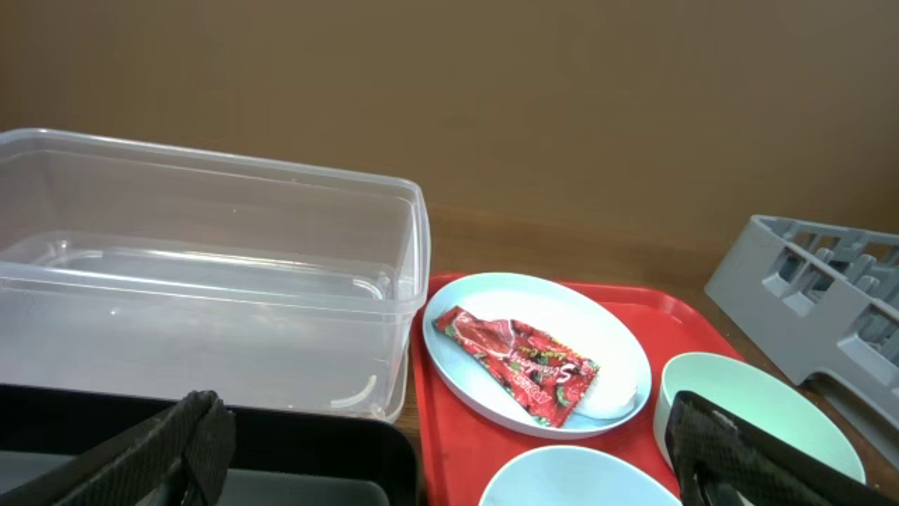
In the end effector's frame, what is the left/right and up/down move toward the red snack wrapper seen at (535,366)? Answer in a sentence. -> The alignment correction needed for the red snack wrapper seen at (535,366) in gripper coordinates is 6.3cm to the right and 14.9cm down.
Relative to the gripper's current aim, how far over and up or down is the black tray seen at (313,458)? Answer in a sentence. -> The move is 7.6cm to the left and 14.2cm down.
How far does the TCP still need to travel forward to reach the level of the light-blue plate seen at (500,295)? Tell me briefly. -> 30.2cm.
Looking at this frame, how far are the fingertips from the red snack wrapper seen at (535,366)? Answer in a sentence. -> I'd put it at 25.3cm.
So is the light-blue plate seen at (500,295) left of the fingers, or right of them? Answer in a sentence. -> That's right.
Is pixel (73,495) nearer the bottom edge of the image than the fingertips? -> Yes.
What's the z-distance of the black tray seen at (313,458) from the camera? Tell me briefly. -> About 25.3cm.
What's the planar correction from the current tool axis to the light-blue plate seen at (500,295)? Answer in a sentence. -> In the tool frame, pointing the fingers straight at the light-blue plate seen at (500,295) calls for a shift of 4.8cm to the right and 15.4cm down.
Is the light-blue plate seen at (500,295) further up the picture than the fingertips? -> Yes.
